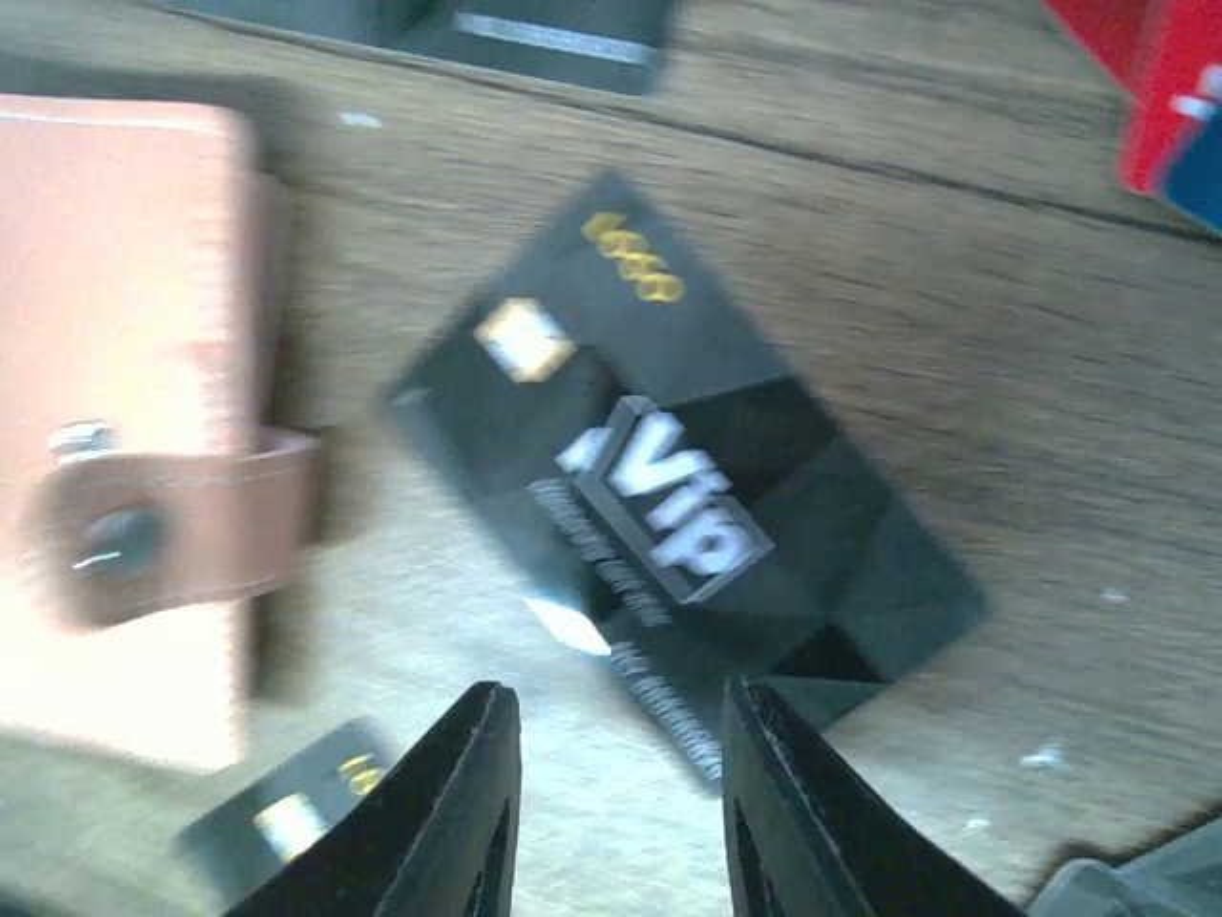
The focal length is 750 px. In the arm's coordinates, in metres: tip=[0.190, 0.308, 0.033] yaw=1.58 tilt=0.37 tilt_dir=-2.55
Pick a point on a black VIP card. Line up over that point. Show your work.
Black VIP card: pixel (697, 524)
Spot straight below the gripper: (650, 657)
Offset right in the image ≈ 0.007 m
Offset up in the image ≈ 0.022 m
Image right, in the arm's axes = (cos(yaw), sin(yaw)) = (cos(1.58), sin(1.58)) = (-0.009, 1.000)
Image up, in the arm's axes = (-sin(yaw), cos(yaw)) = (-1.000, -0.009)
Move = offset right × image right + offset up × image up = 0.007 × (-0.009, 1.000) + 0.022 × (-1.000, -0.009) = (-0.022, 0.007) m
Target = tip + move = (0.190, 0.308) + (-0.022, 0.007) = (0.168, 0.315) m
Distance to move = √((-0.022)² + 0.007²) = 0.023 m
Lined up before moving (within 0.02 m)? 0.023 ≥ 0.02, so no
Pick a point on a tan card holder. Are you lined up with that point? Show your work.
Tan card holder: pixel (155, 511)
Spot straight below the gripper: (650, 657)
Offset right in the image ≈ -0.065 m
Offset up in the image ≈ 0.026 m
Image right, in the arm's axes = (cos(yaw), sin(yaw)) = (cos(1.58), sin(1.58)) = (-0.009, 1.000)
Image up, in the arm's axes = (-sin(yaw), cos(yaw)) = (-1.000, -0.009)
Move = offset right × image right + offset up × image up = -0.065 × (-0.009, 1.000) + 0.026 × (-1.000, -0.009) = (-0.025, -0.065) m
Target = tip + move = (0.190, 0.308) + (-0.025, -0.065) = (0.165, 0.243) m
Distance to move = √((-0.025)² + (-0.065)²) = 0.070 m
Lined up (within 0.02 m)? 0.070 ≥ 0.02, so no
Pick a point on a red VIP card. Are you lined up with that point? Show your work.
Red VIP card: pixel (1177, 67)
Spot straight below the gripper: (650, 657)
Offset right in the image ≈ 0.065 m
Offset up in the image ≈ 0.081 m
Image right, in the arm's axes = (cos(yaw), sin(yaw)) = (cos(1.58), sin(1.58)) = (-0.009, 1.000)
Image up, in the arm's axes = (-sin(yaw), cos(yaw)) = (-1.000, -0.009)
Move = offset right × image right + offset up × image up = 0.065 × (-0.009, 1.000) + 0.081 × (-1.000, -0.009) = (-0.082, 0.064) m
Target = tip + move = (0.190, 0.308) + (-0.082, 0.064) = (0.108, 0.372) m
Distance to move = √((-0.082)² + 0.064²) = 0.104 m
Lined up (within 0.02 m)? 0.104 ≥ 0.02, so no
